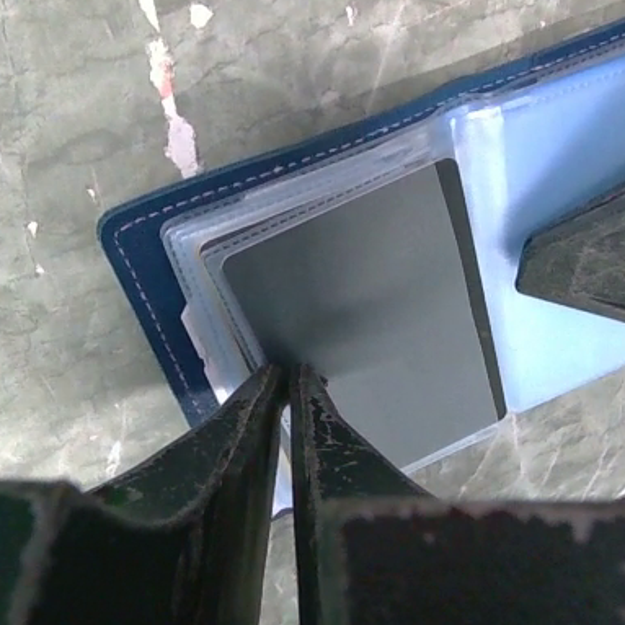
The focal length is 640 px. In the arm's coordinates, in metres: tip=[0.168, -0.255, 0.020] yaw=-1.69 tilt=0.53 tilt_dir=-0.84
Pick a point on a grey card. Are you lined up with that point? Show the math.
Grey card: at (364, 294)
Where the gripper would land: (291, 351)
Offset right in the image ≈ 0.014 m
Offset up in the image ≈ 0.021 m
Image right, in the arm's axes = (cos(yaw), sin(yaw)) = (cos(-1.69), sin(-1.69)) = (-0.119, -0.993)
Image up, in the arm's axes = (-sin(yaw), cos(yaw)) = (0.993, -0.119)
Move = offset right × image right + offset up × image up = 0.014 × (-0.119, -0.993) + 0.021 × (0.993, -0.119) = (0.019, -0.016) m
Target = tip + move = (0.168, -0.255) + (0.019, -0.016) = (0.187, -0.271) m
Length of the move = √(0.019² + (-0.016)²) = 0.025 m
Lined up (within 0.02 m)? 0.025 ≥ 0.02, so no
